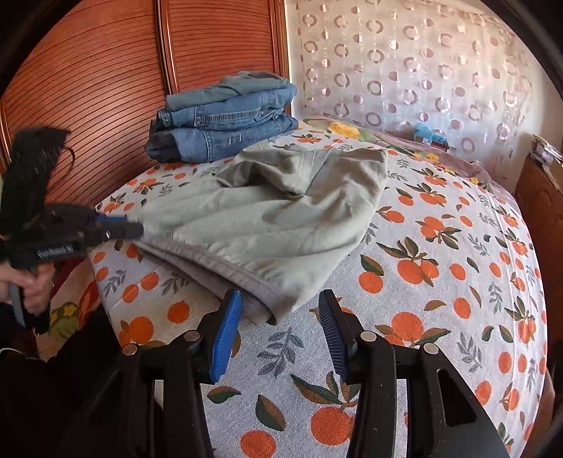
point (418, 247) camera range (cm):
18.6
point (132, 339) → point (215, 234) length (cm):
12.3
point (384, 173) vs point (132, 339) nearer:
point (132, 339)
